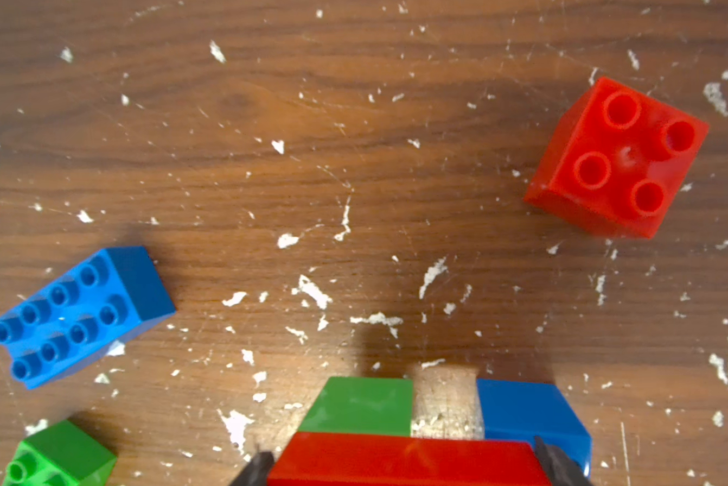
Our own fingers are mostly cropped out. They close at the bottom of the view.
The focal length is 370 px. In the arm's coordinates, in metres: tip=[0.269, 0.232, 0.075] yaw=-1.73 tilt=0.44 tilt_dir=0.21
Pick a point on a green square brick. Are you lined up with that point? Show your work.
Green square brick: pixel (58, 471)
Where the gripper would land: (397, 473)
Offset right in the image ≈ -0.153 m
Offset up in the image ≈ -0.035 m
Image right, in the arm's axes = (cos(yaw), sin(yaw)) = (cos(-1.73), sin(-1.73)) = (-0.159, -0.987)
Image up, in the arm's axes = (-sin(yaw), cos(yaw)) = (0.987, -0.159)
Move = offset right × image right + offset up × image up = -0.153 × (-0.159, -0.987) + (-0.035) × (0.987, -0.159) = (-0.010, 0.157) m
Target = tip + move = (0.269, 0.232) + (-0.010, 0.157) = (0.259, 0.389) m
Distance to move = √((-0.010)² + 0.157²) = 0.157 m
Lined up (within 0.02 m)? 0.157 ≥ 0.02, so no
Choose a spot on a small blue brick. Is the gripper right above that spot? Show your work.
Small blue brick: pixel (109, 299)
Where the gripper would land: (397, 473)
Offset right in the image ≈ -0.122 m
Offset up in the image ≈ 0.035 m
Image right, in the arm's axes = (cos(yaw), sin(yaw)) = (cos(-1.73), sin(-1.73)) = (-0.159, -0.987)
Image up, in the arm's axes = (-sin(yaw), cos(yaw)) = (0.987, -0.159)
Move = offset right × image right + offset up × image up = -0.122 × (-0.159, -0.987) + 0.035 × (0.987, -0.159) = (0.054, 0.115) m
Target = tip + move = (0.269, 0.232) + (0.054, 0.115) = (0.323, 0.347) m
Distance to move = √(0.054² + 0.115²) = 0.127 m
Lined up (within 0.02 m)? 0.127 ≥ 0.02, so no
